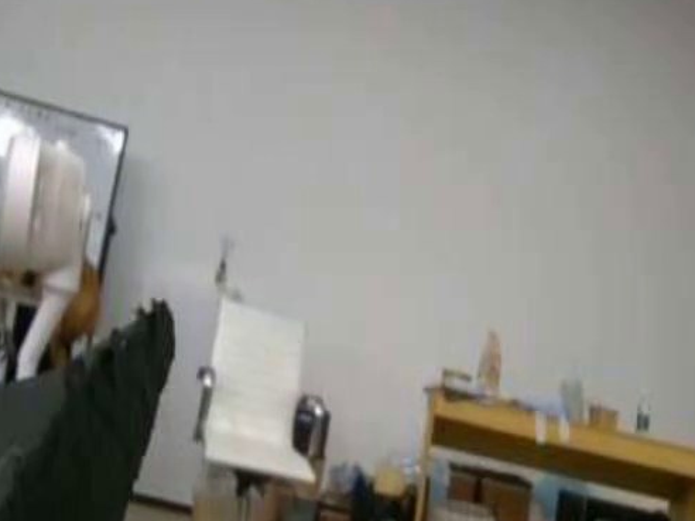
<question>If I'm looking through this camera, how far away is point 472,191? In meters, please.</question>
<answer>4.34 meters</answer>
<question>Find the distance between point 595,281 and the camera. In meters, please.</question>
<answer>4.25 meters</answer>
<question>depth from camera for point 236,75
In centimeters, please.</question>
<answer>445 centimeters</answer>
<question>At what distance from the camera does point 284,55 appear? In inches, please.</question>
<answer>176 inches</answer>
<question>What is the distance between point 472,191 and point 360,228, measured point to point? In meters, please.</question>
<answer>0.73 meters</answer>
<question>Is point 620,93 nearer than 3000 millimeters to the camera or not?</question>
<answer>no</answer>
